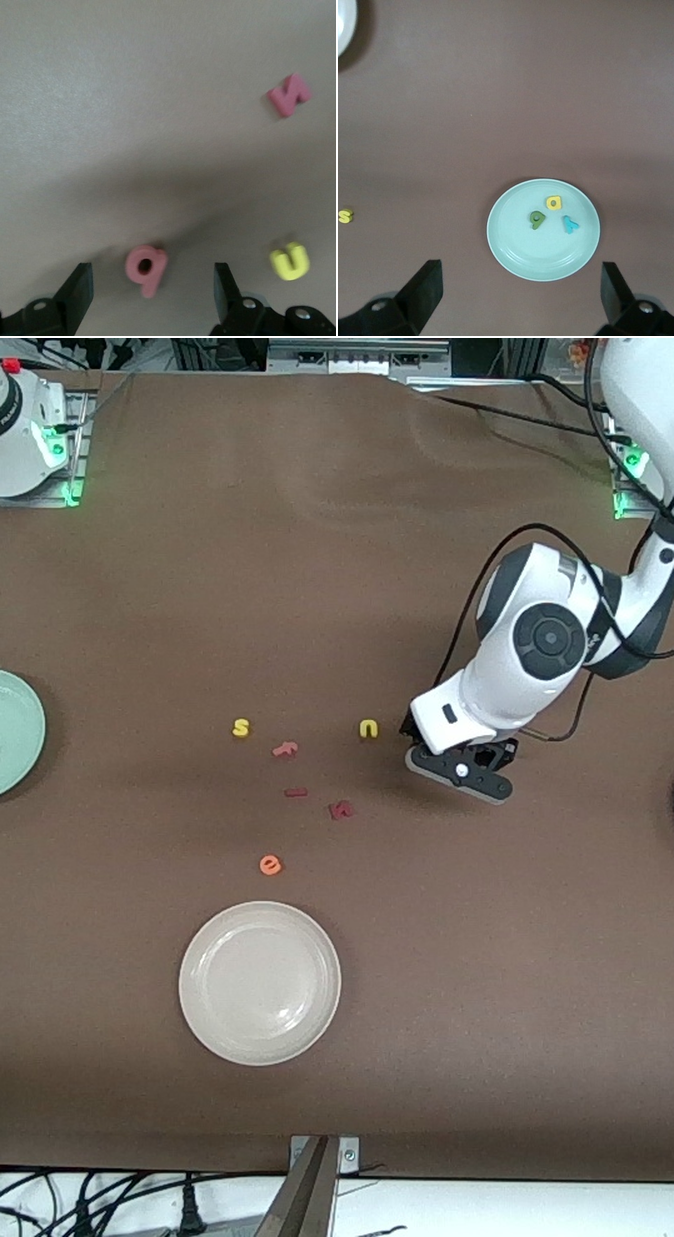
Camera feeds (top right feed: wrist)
Q1. Tell me whether the jaws would still fall short of the green plate near (519,252) once pushed 6.2 in along their axis.
A1. Yes

Q2. Does reaching the green plate near (519,252) mean moving the hand left or right?
A2. To bring the tool in line with the green plate near (519,252), nudge it left.

